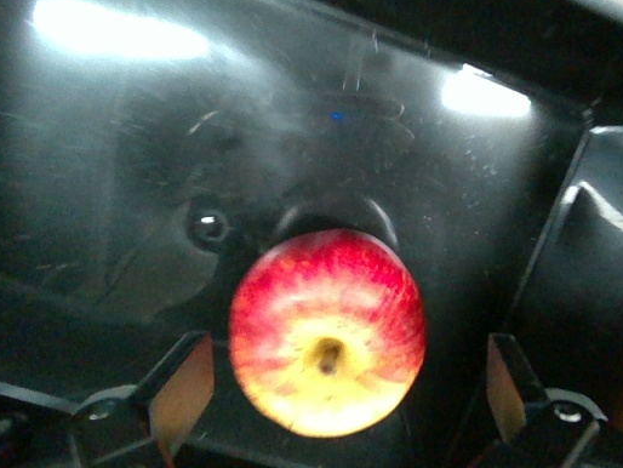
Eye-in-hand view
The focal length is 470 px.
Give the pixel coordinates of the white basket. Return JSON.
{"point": null}
Give the pixel coordinates of an apple. Return JSON.
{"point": [329, 332]}
